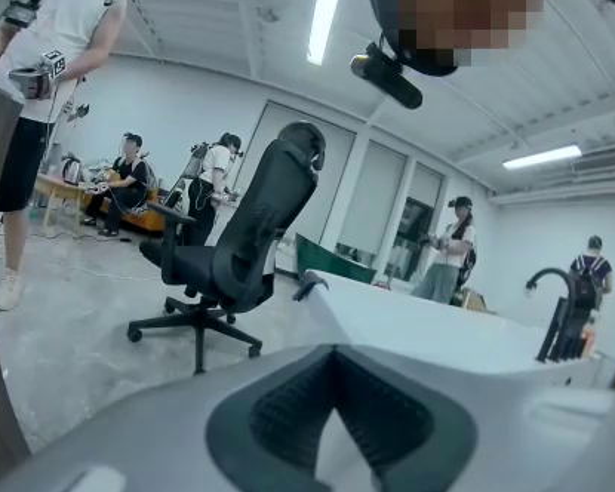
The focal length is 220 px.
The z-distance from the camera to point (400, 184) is 3.37 meters.
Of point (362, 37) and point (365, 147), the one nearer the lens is point (362, 37).
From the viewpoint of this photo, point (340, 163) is 3.27 meters away.
